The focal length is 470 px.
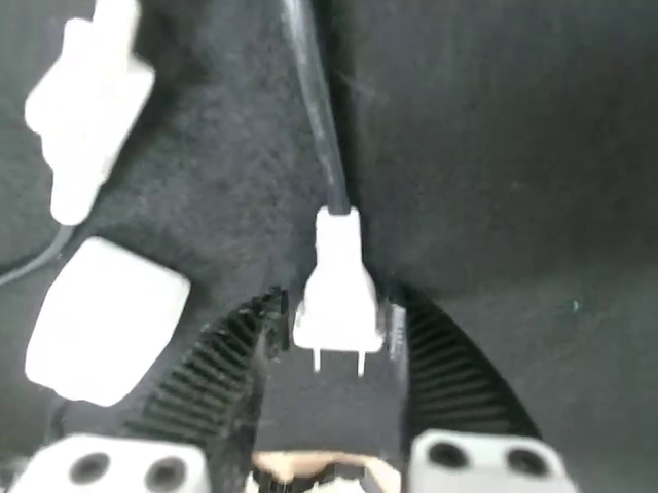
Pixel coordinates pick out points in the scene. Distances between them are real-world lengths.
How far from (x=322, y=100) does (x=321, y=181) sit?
0.067 feet

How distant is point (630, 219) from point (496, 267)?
30mm

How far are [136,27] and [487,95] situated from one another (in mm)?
65

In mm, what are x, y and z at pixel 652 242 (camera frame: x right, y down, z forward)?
(76, 1, 108)

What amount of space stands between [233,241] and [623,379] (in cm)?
12.5

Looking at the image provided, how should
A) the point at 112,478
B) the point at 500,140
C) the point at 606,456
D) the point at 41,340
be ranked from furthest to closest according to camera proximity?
the point at 606,456
the point at 41,340
the point at 500,140
the point at 112,478

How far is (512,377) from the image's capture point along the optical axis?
147 mm

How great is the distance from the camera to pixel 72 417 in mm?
184

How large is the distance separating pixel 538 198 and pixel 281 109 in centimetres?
5.9

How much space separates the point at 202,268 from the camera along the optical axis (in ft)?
0.41

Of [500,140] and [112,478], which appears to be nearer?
[112,478]

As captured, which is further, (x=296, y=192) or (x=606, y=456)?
(x=606, y=456)

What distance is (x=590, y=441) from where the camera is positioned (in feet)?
0.56

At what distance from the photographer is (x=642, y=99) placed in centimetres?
8.6

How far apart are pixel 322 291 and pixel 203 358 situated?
3.2 centimetres

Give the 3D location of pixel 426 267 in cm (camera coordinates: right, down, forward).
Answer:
(2.6, 0.7, 11.8)

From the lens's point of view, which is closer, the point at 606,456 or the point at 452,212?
the point at 452,212

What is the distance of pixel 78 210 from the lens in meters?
0.10

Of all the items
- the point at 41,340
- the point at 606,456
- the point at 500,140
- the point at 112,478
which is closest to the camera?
the point at 112,478

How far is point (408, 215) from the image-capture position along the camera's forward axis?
10.8 cm

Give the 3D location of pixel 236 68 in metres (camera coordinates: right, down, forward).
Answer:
(-0.016, -0.032, 0.087)

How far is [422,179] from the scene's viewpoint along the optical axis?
0.10 meters

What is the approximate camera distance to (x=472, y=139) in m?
0.09
